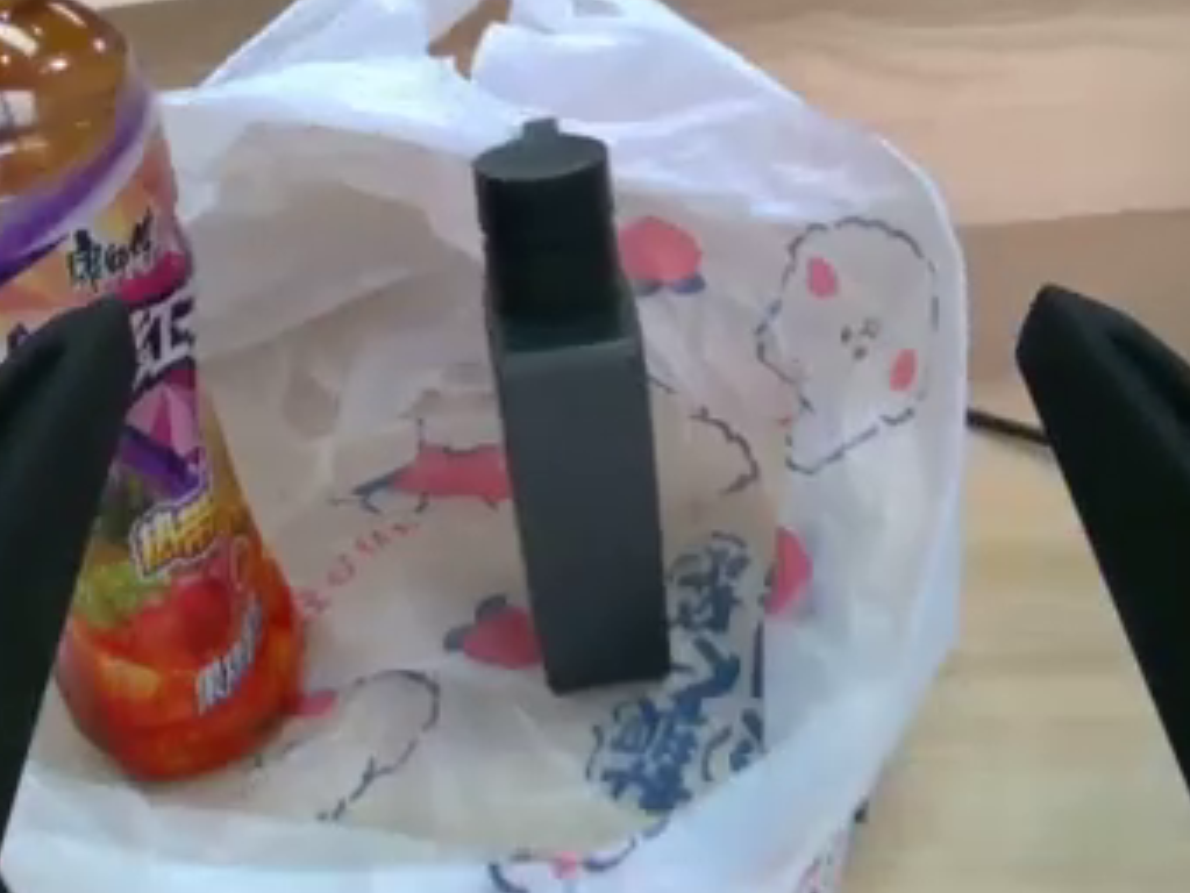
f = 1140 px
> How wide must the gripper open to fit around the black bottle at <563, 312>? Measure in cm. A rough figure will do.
Roughly 3 centimeters.
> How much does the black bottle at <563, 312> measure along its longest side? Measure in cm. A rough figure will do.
14 centimeters.
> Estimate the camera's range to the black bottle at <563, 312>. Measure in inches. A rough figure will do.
Somewhere near 10 inches.
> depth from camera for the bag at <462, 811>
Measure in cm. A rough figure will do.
Approximately 26 centimeters.
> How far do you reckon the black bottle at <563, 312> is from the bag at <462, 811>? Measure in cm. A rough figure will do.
I'd say 12 centimeters.
